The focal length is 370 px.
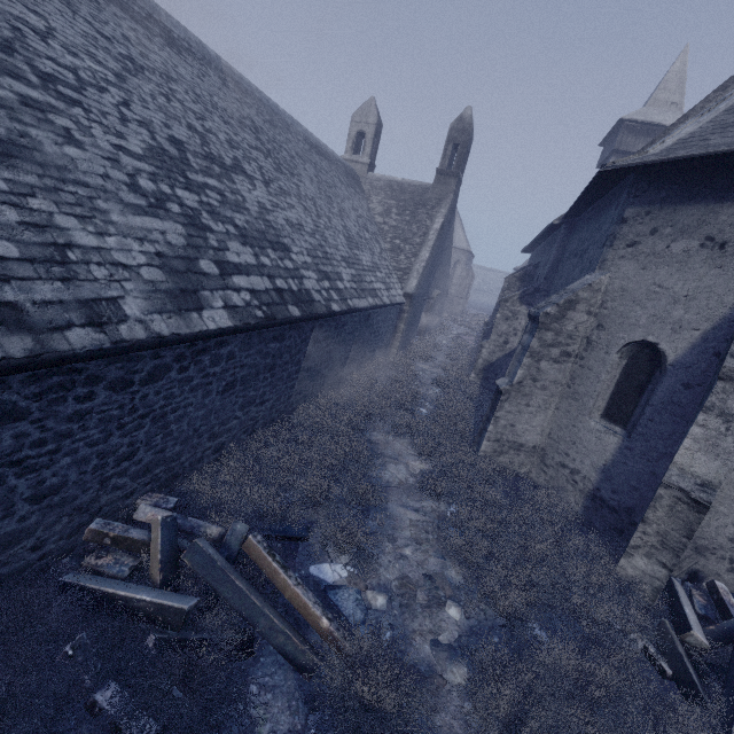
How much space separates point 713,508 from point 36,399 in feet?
31.9

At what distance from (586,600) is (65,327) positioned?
769 cm

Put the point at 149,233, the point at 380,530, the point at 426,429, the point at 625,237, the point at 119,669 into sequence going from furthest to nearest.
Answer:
the point at 426,429
the point at 625,237
the point at 380,530
the point at 149,233
the point at 119,669

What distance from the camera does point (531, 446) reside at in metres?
9.09

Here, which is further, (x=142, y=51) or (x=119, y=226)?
(x=142, y=51)

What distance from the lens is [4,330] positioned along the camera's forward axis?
3.08 meters

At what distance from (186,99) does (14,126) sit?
5.34 metres

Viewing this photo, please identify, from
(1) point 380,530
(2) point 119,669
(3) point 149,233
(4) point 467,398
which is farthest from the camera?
(4) point 467,398

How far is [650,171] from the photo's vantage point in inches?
293

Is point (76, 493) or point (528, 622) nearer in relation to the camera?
point (76, 493)

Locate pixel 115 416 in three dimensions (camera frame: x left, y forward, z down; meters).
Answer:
(3.00, 4.37, 0.59)

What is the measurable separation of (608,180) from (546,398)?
5.25 meters

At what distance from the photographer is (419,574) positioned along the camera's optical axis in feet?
18.3

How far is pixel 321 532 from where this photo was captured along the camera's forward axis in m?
5.55

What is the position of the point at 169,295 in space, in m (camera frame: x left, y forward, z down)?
(2.61, 4.84, -0.95)

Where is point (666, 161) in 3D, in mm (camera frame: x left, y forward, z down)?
(-5356, 6555, -3677)

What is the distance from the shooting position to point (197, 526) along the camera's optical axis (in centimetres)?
494

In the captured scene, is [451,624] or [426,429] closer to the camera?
[451,624]

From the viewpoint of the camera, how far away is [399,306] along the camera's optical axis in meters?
16.6

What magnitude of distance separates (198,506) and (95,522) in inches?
51.2

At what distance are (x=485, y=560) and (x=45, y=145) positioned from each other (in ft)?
27.5

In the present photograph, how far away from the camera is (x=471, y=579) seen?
5570 mm

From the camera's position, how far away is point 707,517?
6.34m
